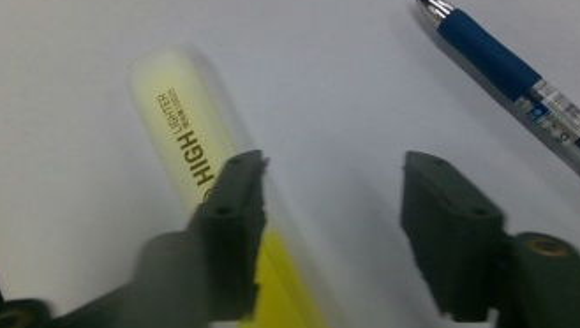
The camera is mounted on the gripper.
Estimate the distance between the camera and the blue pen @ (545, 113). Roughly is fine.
Roughly 125 mm.

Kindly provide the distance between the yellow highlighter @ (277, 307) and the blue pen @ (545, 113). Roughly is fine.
Roughly 108 mm.

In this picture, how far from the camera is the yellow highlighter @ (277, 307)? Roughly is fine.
Roughly 118 mm.

